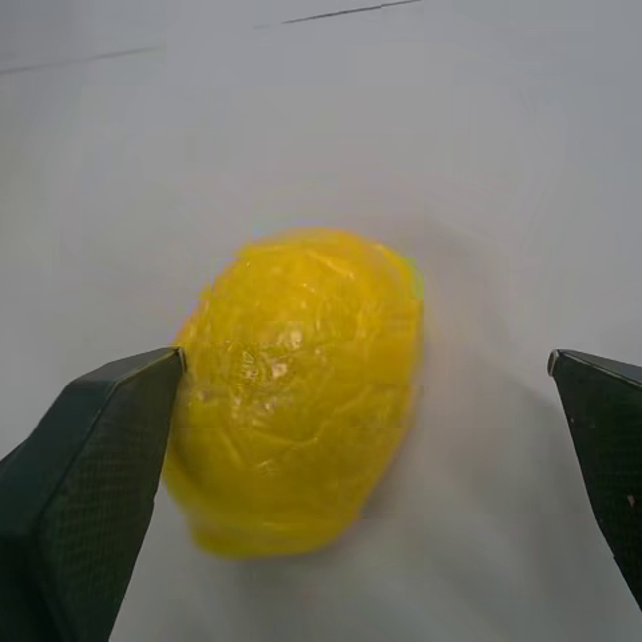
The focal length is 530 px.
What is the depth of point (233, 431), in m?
0.10
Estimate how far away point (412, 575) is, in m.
0.12
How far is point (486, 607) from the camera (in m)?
0.12
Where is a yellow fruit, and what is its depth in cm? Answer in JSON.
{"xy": [301, 341], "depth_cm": 9.8}
